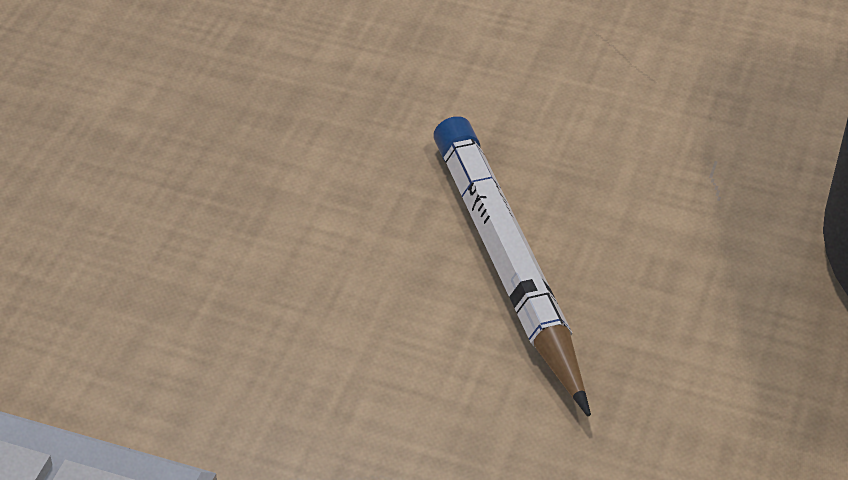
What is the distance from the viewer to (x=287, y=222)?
386 mm

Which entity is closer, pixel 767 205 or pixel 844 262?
pixel 844 262

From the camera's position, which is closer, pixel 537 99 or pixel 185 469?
pixel 185 469

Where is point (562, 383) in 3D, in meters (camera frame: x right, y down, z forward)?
(0.028, 0.029, 0.349)

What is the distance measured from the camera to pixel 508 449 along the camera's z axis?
34.2cm

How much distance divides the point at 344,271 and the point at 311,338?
2.0cm

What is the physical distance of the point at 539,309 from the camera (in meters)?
0.36

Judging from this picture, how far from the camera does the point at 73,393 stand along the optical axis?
351 millimetres

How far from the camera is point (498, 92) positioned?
418 millimetres

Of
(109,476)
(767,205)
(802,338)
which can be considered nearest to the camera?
(109,476)

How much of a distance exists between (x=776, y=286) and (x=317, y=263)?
9.9 cm

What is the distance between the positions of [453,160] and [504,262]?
0.03 meters

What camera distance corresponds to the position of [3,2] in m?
0.44

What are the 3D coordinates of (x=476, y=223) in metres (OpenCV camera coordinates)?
(0.011, -0.004, 0.379)

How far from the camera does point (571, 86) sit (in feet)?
1.38

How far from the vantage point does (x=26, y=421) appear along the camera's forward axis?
329 millimetres

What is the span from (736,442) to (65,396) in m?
0.14

